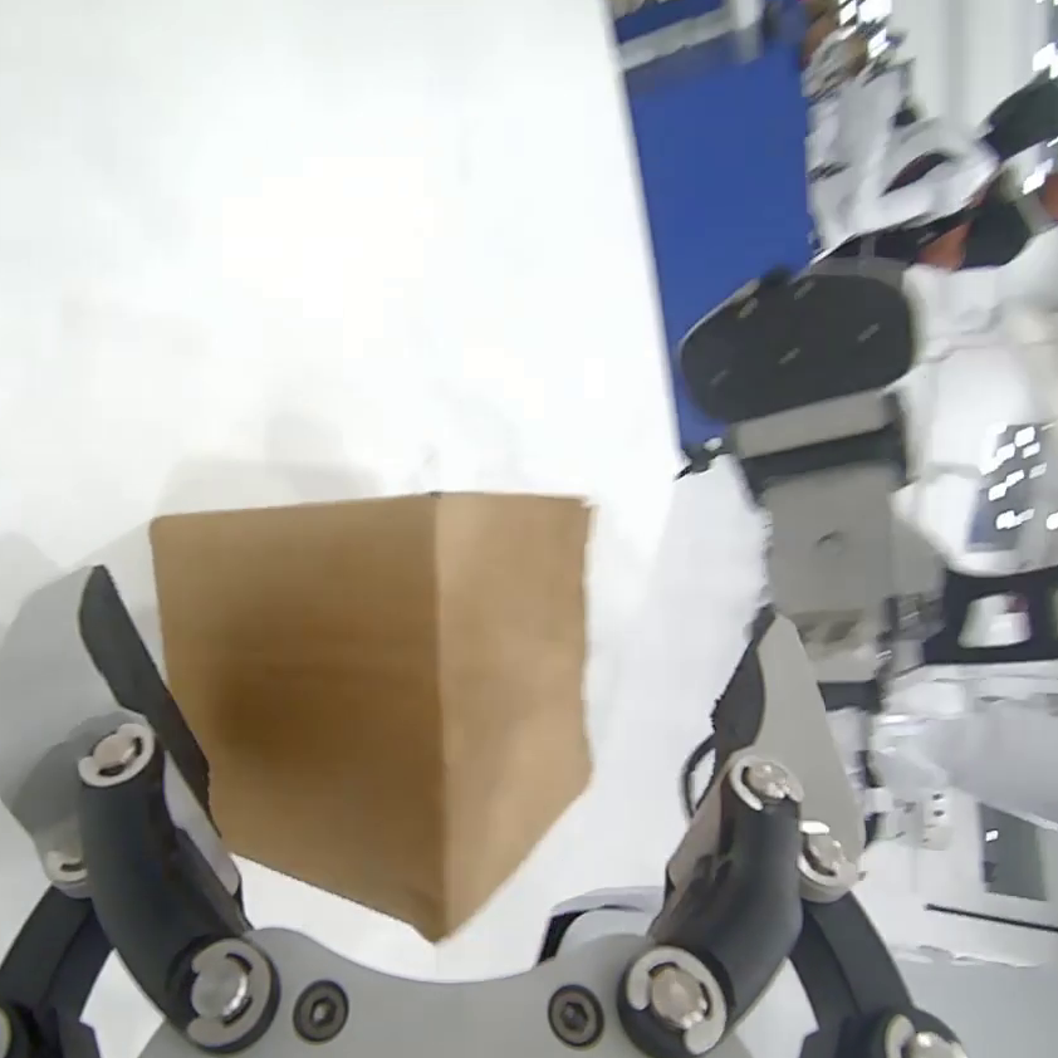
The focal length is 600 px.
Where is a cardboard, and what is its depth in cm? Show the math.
Position in the image: (377, 669)
Edges: (367, 501), (402, 919)
Apparent span = √((402 - 367)² + (919 - 501)²) = 419 px
Real span ≈ 7.8 cm
Depth = focal length × real span / apparent span = 600 × 7.8 / 419 = 11.2 cm
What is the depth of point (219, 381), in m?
0.158
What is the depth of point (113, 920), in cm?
6.3
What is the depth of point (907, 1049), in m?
0.063
